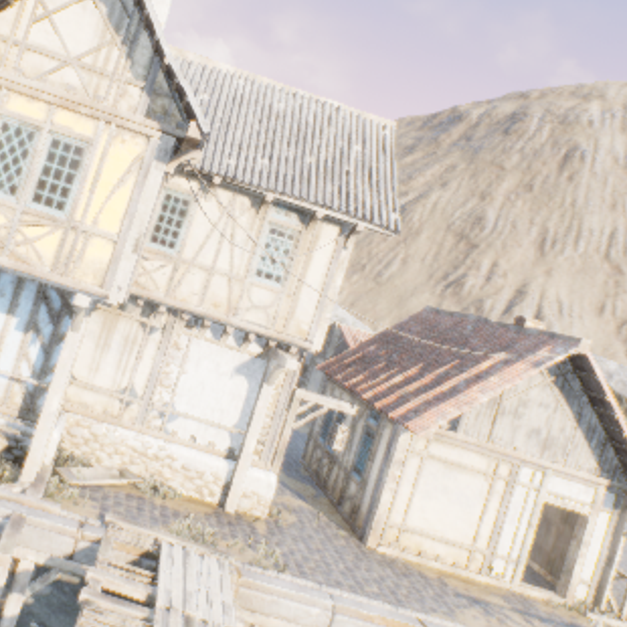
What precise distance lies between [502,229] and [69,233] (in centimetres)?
6692

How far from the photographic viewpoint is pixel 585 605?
1762cm

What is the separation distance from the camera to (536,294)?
64087 mm

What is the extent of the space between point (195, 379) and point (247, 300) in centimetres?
224

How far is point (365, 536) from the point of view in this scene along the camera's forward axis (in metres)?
16.4

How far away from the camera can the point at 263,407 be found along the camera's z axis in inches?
585

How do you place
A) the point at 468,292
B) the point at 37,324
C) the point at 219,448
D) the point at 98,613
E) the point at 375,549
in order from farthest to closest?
the point at 468,292 → the point at 375,549 → the point at 219,448 → the point at 37,324 → the point at 98,613

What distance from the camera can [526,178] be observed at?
265ft

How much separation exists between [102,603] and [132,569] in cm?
125

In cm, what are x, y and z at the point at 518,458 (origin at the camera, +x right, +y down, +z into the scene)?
(454, 324, 1686)

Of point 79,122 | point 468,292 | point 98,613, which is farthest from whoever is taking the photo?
point 468,292

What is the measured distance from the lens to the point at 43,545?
34.8 feet

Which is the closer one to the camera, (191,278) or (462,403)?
(191,278)

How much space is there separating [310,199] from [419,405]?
570 cm

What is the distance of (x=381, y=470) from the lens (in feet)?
53.8

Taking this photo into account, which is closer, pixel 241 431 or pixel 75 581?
pixel 75 581

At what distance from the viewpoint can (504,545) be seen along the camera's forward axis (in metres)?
17.2

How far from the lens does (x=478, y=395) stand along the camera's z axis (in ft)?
51.6

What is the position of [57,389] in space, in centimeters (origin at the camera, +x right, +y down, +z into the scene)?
(-477, 141, 1154)

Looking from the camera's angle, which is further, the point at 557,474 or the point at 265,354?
the point at 557,474

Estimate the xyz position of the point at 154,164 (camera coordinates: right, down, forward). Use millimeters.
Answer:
(-2727, -2554, 10583)

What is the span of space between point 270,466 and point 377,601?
144 inches

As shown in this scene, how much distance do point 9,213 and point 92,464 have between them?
6.55 metres
